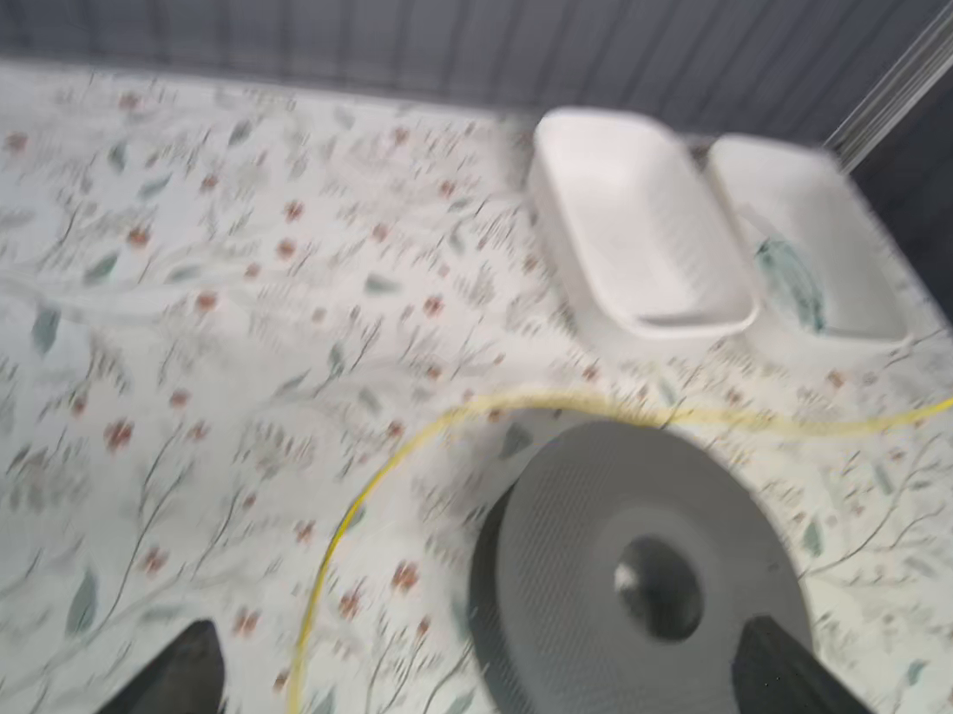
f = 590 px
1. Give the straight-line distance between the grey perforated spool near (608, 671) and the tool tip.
25.3 centimeters
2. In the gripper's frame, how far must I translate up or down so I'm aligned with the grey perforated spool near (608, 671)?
down by 20.3 centimeters
